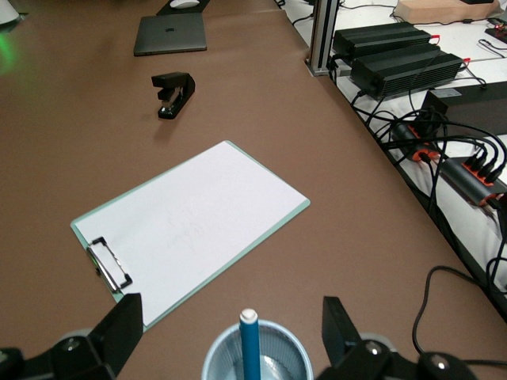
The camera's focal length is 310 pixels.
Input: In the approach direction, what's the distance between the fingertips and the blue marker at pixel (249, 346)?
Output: 0.083 m more.
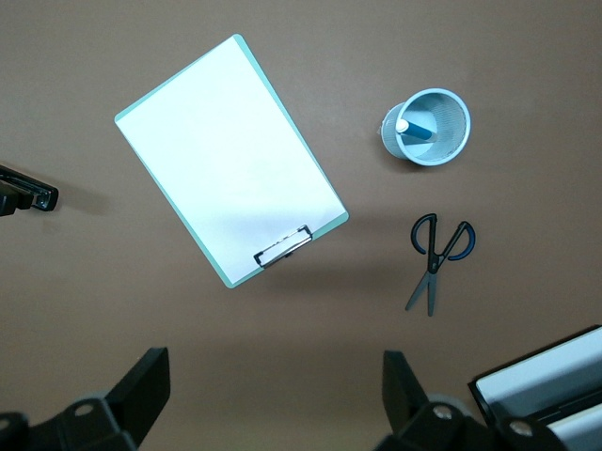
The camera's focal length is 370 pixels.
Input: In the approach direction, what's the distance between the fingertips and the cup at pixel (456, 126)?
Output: 0.309 m more.
